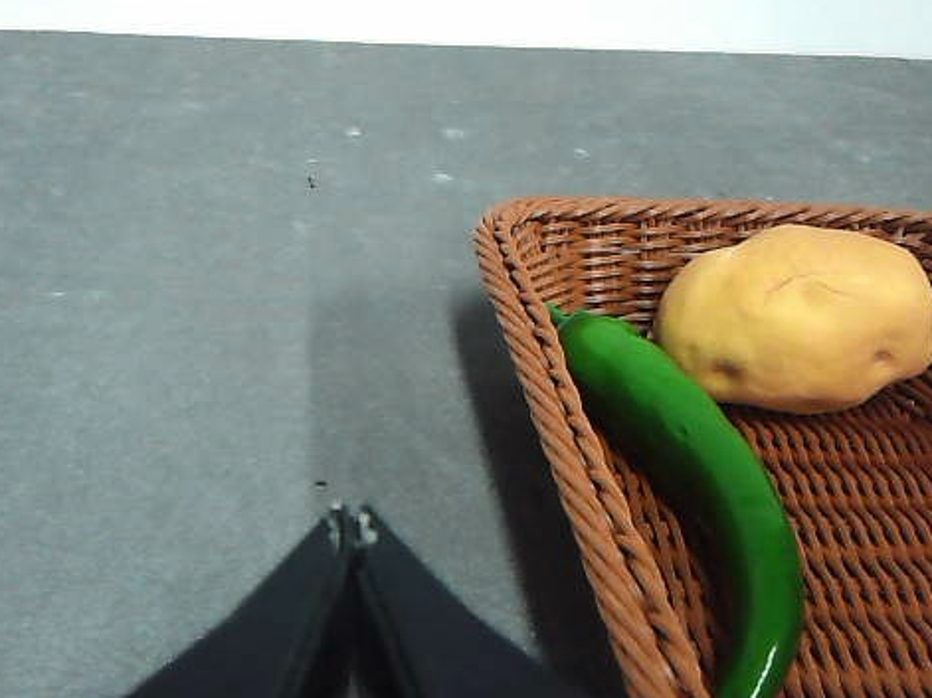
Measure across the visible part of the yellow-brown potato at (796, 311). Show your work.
Real size: about 6.5 cm
Edges: (796, 226), (796, 412)
Size in the image = 412 - 226 = 186 px
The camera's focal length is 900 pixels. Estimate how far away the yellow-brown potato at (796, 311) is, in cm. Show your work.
Depth = focal length * real size / size in the image = 900 * 6.5 / 186 = 31.5 cm
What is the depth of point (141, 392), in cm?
33.9
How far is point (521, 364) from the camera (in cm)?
26.3
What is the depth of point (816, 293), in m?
0.292
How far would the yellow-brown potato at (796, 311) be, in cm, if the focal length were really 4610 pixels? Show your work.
Depth = focal length * real size / size in the image = 4610 * 6.5 / 186 = 161.1 cm
